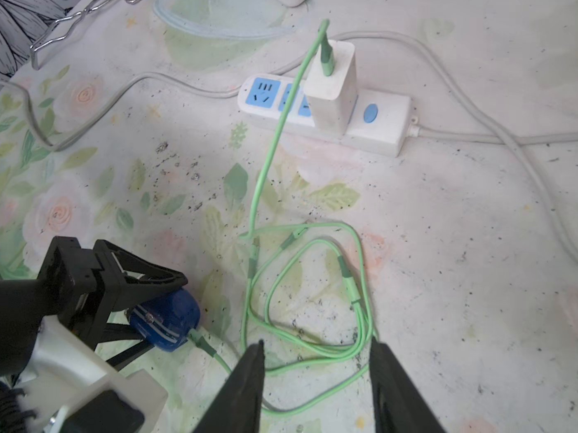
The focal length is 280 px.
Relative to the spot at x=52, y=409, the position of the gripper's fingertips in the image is higher.
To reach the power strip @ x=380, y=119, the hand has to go right.
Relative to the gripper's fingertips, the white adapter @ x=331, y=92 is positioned 0.4in to the right, 2.3in up and 7.0in forward.
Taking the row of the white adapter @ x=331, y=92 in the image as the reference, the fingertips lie below it.
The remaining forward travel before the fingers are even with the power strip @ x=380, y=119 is 8.4in.
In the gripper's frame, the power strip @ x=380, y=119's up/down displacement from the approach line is 1.2in up.
